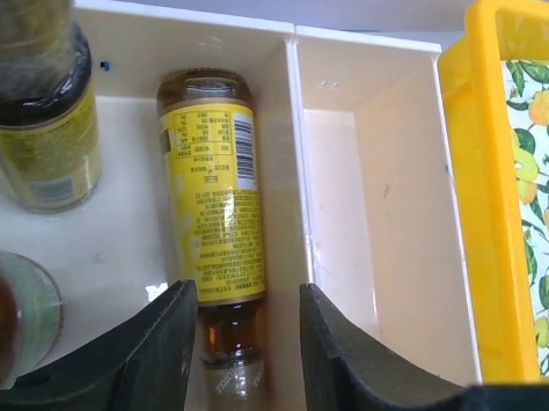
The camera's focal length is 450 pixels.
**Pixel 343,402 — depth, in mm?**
63 mm

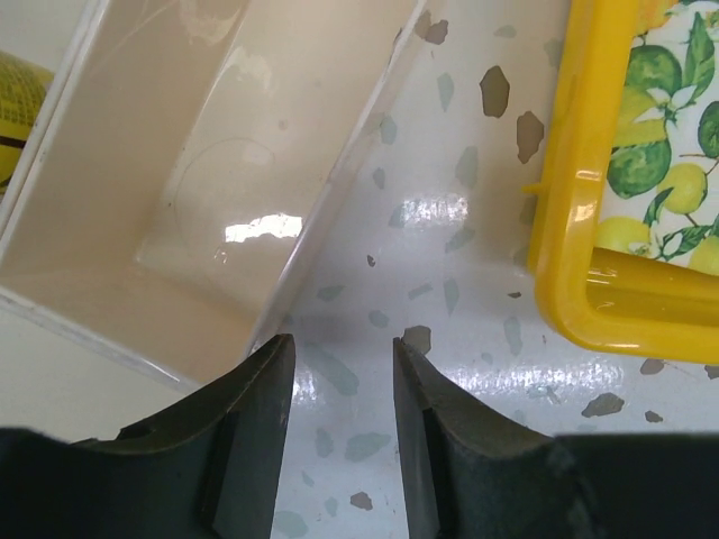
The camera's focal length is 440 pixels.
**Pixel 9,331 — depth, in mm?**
188 mm

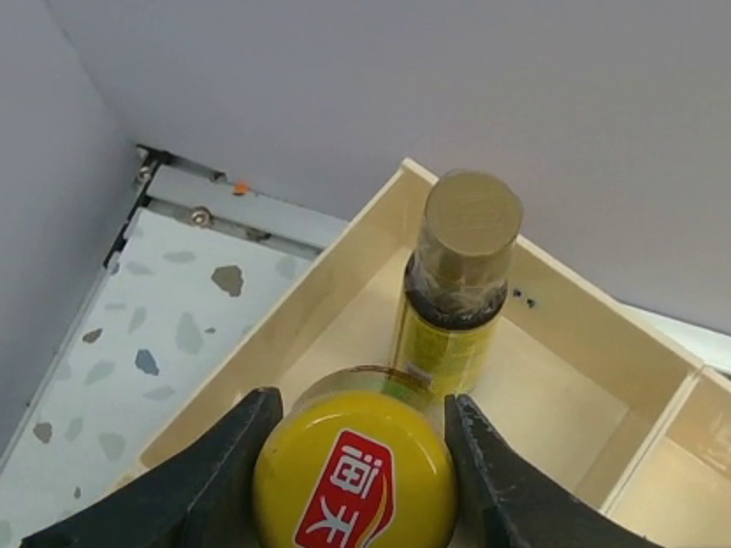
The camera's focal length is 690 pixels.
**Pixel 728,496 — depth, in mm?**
306 mm

